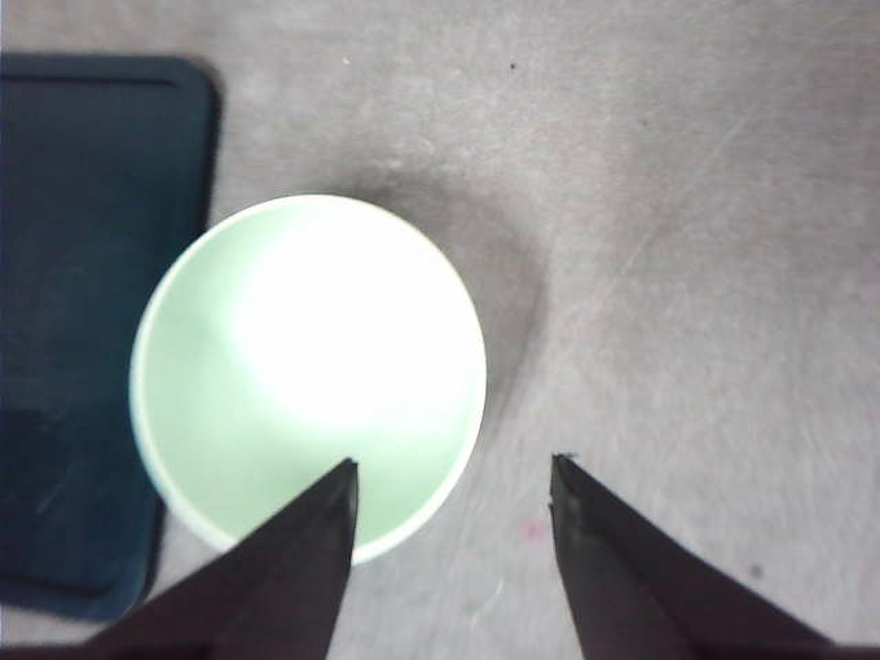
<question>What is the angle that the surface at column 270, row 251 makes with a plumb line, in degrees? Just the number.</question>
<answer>18</answer>
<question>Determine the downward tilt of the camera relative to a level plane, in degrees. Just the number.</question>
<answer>80</answer>
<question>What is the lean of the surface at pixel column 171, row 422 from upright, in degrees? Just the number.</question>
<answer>22</answer>
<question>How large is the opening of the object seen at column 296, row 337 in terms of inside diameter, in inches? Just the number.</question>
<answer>5.1</answer>
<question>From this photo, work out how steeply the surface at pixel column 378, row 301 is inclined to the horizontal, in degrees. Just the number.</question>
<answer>23</answer>
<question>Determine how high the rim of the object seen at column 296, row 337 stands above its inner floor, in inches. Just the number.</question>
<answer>2.0</answer>
